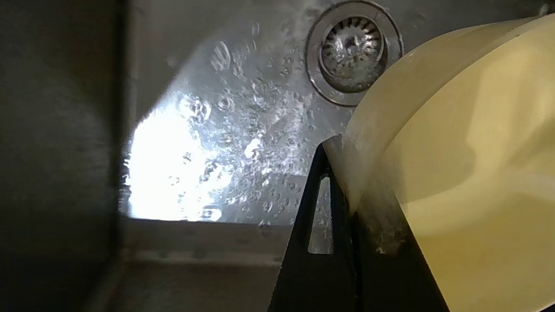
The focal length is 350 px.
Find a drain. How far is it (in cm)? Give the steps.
Location: (355, 47)
Endpoints: (314, 87), (383, 11)
Apparent span = √((383 - 314)² + (87 - 11)²) = 103 px
Real span ≈ 12.0 cm
Depth = focal length × real span / apparent span = 350 × 12.0 / 103 = 40.8 cm
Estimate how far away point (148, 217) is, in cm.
39.0
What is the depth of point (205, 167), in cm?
39.5
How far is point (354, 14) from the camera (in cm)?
39.9
